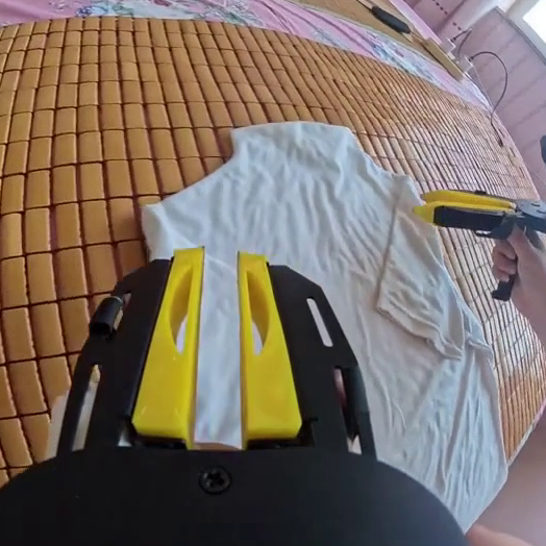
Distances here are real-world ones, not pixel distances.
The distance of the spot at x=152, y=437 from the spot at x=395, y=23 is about 1135 mm.
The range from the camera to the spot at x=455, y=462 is 301 mm.
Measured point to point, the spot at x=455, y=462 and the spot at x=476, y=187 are 520 mm apart.
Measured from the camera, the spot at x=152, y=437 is 59 mm away.
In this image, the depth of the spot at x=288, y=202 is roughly 294 mm.
